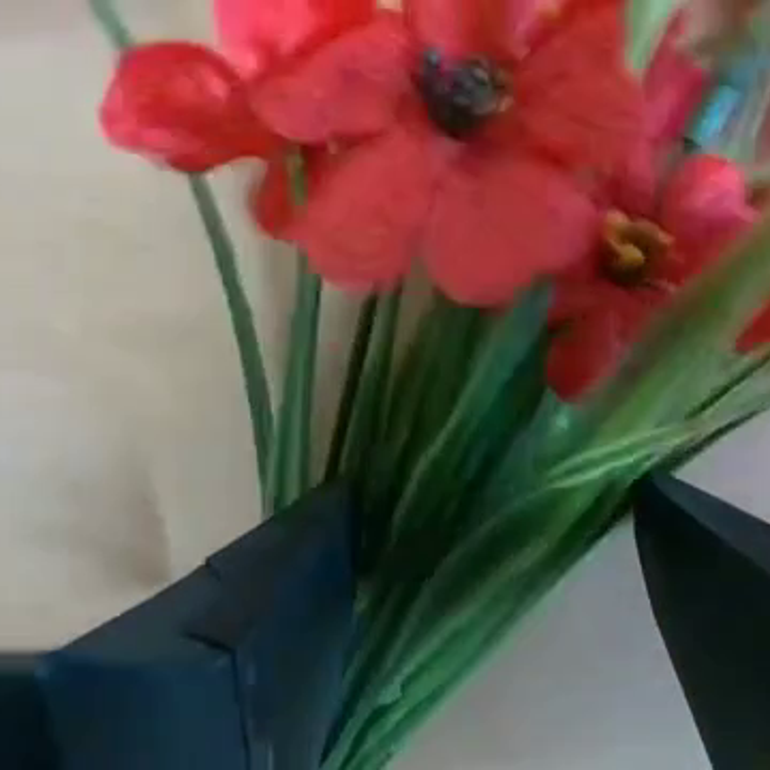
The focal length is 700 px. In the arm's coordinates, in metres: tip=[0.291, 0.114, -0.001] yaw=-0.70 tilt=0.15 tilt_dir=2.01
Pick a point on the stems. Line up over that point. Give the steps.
Stems: at (478, 559)
Where the gripper would land: (509, 496)
Gap right in the picture: about -0.004 m
Gap up in the picture: about -0.005 m
Picture right, in the arm's axes = (cos(yaw), sin(yaw)) = (cos(-0.70), sin(-0.70)) = (0.765, -0.644)
Picture up, in the arm's axes = (-sin(yaw), cos(yaw)) = (0.644, 0.765)
Move = gap right * picture right + gap up * picture up = -0.004 * (0.765, -0.644) + (-0.005) * (0.644, 0.765) = (-0.006, -0.001) m
Goal = tip + move = (0.291, 0.114) + (-0.006, -0.001) = (0.285, 0.113) m
Distance to move = sqrt((-0.006)^2 + (-0.001)^2) = 0.006 m
Lined up already (within 0.02 m)? 0.006 < 0.02, so yes
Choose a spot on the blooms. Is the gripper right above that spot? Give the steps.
Blooms: at (499, 219)
Where the gripper would land: (509, 496)
Gap right in the picture: about -0.002 m
Gap up in the picture: about 0.044 m
Picture right, in the arm's axes = (cos(yaw), sin(yaw)) = (cos(-0.70), sin(-0.70)) = (0.765, -0.644)
Picture up, in the arm's axes = (-sin(yaw), cos(yaw)) = (0.644, 0.765)
Move = gap right * picture right + gap up * picture up = -0.002 * (0.765, -0.644) + 0.044 * (0.644, 0.765) = (0.027, 0.035) m
Goal = tip + move = (0.291, 0.114) + (0.027, 0.035) = (0.318, 0.149) m
Distance to move = sqrt(0.027^2 + 0.035^2) = 0.044 m
Lined up (within 0.02 m)? 0.044 >= 0.02, so no
